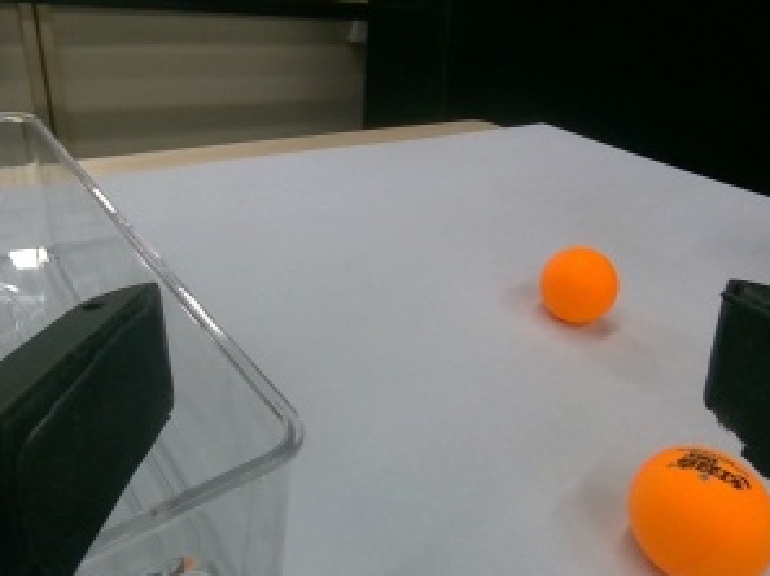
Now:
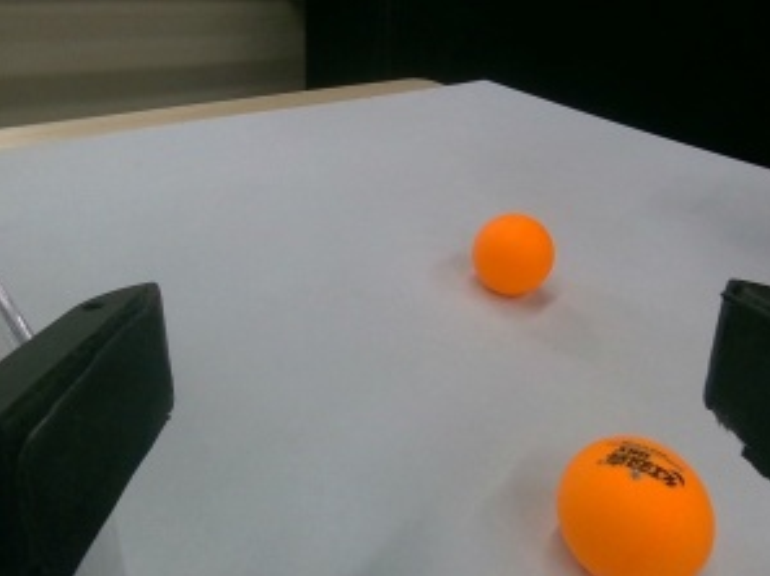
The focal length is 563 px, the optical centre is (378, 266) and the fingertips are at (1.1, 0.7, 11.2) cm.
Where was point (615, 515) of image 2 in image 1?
[685, 512]
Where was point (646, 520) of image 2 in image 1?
[715, 519]
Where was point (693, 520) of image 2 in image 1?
[759, 521]
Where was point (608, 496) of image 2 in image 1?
[678, 495]
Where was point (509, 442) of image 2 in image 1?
[579, 452]
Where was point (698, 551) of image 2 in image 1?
[765, 550]
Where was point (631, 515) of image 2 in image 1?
[700, 513]
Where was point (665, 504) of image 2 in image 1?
[732, 505]
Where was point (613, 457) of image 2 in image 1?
[682, 461]
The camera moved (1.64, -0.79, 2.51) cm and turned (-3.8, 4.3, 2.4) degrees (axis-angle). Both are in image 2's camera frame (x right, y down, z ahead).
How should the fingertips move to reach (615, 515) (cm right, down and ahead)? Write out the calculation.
Match in image 1: (685, 512)
Lens distortion: small
Corrected for the turn = (685, 512) rotated by (3.8, -4.3, -2.4) degrees = (634, 449)
Disparity in y = 449 - 515 = -66 px
Pixels from centre = 449 - 266 = 183 px
Depth = (focal length * move down - pixels from centre * move ahead) / disparity = (563 * (-0.79) - 183 * 2.51) / (-66) = (-444.77 - 459.33) / (-66) = -904.1 / (-66) = 13.7 cm
Right of the camera = (x - centre x) * depth / focal length = (615 - 378) * 13.7 / 563 = 5.8 cm
Down from the camera = (y - centre y) * depth / focal length = (515 - 266) * 13.7 / 563 = 6.1 cm
From the fingertips = (right, down, depth) - fingertips = (5.8, 6.1, 13.7) - (1.1, 0.7, 11.2) = (4.7, 5.4, 2.5) cm
Would the fingertips close on that exact spot? no
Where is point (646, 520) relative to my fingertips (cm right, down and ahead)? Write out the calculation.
Match in image 1: (715, 519)
Lens distortion: small
Corrected for the turn = (715, 519) rotated by (3.8, -4.3, -2.4) degrees = (661, 454)
Disparity in y = 454 - 520 = -66 px
Pixels from centre = 454 - 266 = 188 px
Depth = (focal length * move down - pixels from centre * move ahead) / disparity = (563 * (-0.79) - 188 * 2.51) / (-66) = (-444.77 - 471.88) / (-66) = -916.65 / (-66) = 13.9 cm
Right of the camera = (x - centre x) * depth / focal length = (646 - 378) * 13.9 / 563 = 6.6 cm
Down from the camera = (y - centre y) * depth / focal length = (520 - 266) * 13.9 / 563 = 6.3 cm
From the fingertips = (right, down, depth) - fingertips = (6.6, 6.3, 13.9) - (1.1, 0.7, 11.2) = (5.5, 5.6, 2.7) cm
Would the fingertips close on that exact spot? no
